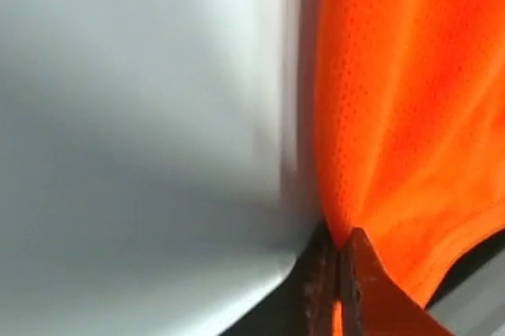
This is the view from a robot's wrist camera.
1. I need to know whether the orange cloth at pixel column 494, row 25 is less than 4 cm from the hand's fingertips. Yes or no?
No.
